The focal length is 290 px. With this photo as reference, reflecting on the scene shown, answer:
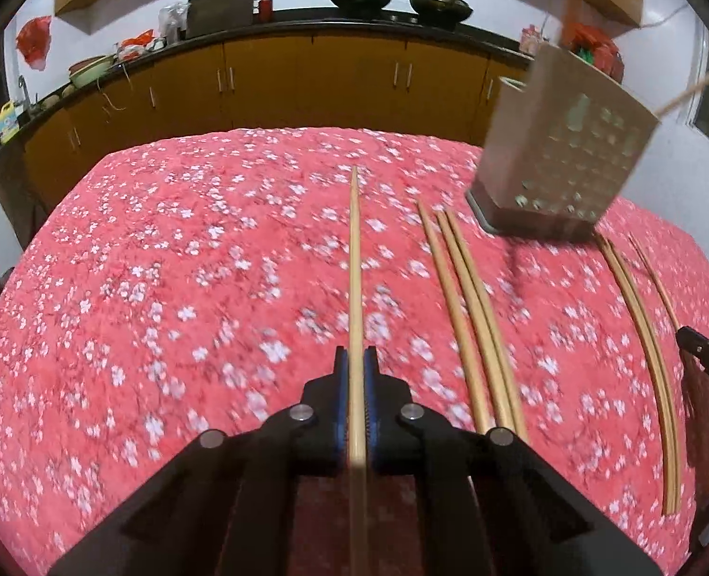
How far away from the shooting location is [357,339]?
0.407 ft

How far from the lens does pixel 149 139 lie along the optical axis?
40.84 inches

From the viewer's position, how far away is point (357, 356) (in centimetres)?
11.6

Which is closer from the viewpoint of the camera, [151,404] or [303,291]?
[151,404]

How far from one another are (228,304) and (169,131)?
143.5 cm

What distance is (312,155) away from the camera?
9.33 inches

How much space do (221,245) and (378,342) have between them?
0.368ft

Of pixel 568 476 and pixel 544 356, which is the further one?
pixel 544 356

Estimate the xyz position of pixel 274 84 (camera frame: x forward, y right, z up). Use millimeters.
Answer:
(949, -329, 836)

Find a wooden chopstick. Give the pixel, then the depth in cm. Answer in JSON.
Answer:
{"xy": [355, 260], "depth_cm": 15.5}

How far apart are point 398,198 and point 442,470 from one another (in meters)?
0.18

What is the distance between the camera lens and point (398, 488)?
9.4 centimetres

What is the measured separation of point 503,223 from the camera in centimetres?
18.5

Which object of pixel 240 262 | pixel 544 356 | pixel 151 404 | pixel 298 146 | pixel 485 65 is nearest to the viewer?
pixel 151 404

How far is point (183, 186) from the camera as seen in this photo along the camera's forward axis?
0.20 m

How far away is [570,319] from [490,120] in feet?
4.34

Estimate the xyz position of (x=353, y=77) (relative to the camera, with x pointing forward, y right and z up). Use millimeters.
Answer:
(950, -3, 852)

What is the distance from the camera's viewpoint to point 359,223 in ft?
0.59

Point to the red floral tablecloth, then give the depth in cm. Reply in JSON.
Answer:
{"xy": [167, 284], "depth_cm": 14.4}

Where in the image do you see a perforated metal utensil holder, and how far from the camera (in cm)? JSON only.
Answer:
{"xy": [559, 151], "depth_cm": 13.2}
